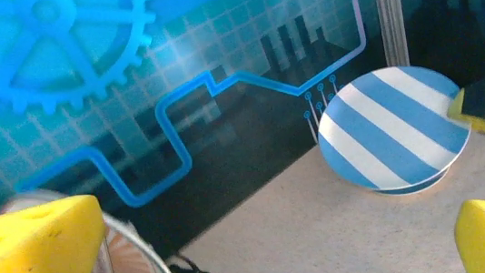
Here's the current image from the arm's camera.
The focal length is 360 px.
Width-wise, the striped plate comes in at 17 centimetres.
